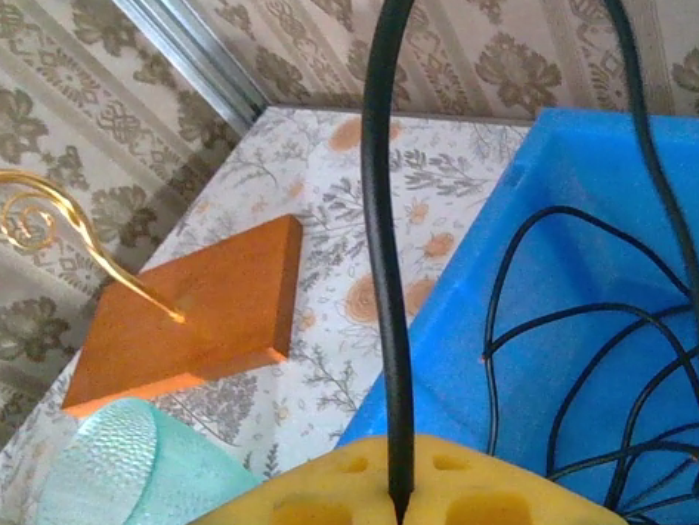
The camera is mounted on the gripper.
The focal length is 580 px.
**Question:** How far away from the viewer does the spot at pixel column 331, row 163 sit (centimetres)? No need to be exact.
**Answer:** 50 cm

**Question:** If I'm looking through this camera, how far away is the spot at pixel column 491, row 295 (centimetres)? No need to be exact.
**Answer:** 22 cm

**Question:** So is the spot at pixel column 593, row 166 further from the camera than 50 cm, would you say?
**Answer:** No

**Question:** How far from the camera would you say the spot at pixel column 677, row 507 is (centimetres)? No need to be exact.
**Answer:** 22 cm

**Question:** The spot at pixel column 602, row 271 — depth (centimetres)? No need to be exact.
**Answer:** 28 cm

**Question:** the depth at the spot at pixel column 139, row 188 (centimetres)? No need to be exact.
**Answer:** 62 cm

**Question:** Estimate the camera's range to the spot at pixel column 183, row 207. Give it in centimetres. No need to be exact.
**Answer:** 66 cm

